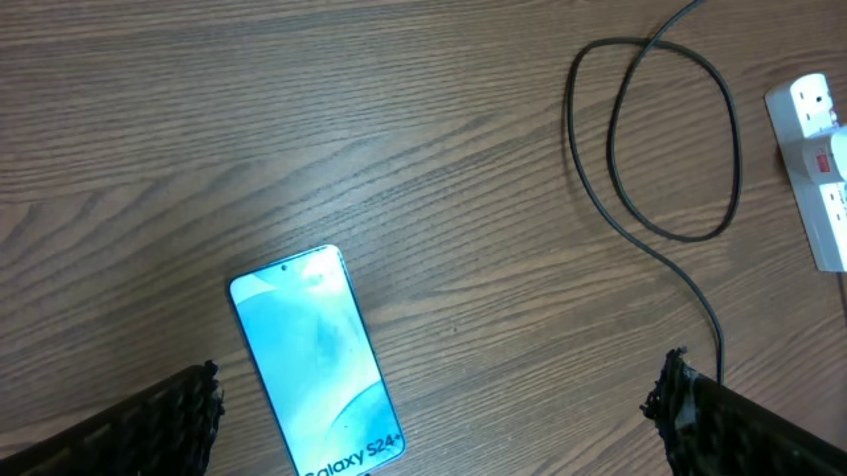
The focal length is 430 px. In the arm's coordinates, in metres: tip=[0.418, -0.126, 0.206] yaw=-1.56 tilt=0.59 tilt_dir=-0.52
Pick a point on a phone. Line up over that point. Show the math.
Phone: pixel (298, 312)
Where the gripper would land: (325, 301)
Offset right in the image ~ -0.017 m
Offset up in the image ~ -0.007 m
Image right, in the arm's axes = (cos(yaw), sin(yaw)) = (cos(-1.56), sin(-1.56)) = (0.011, -1.000)
Image up, in the arm's axes = (-sin(yaw), cos(yaw)) = (1.000, 0.011)
Move = offset right * image right + offset up * image up = -0.017 * (0.011, -1.000) + (-0.007) * (1.000, 0.011) = (-0.007, 0.017) m
New position = tip + move = (0.418, -0.126) + (-0.007, 0.017) = (0.411, -0.109) m
Distance to move = sqrt((-0.007)**2 + 0.017**2) = 0.018 m
Lined up before moving (within 0.02 m)? 0.018 < 0.02, so yes
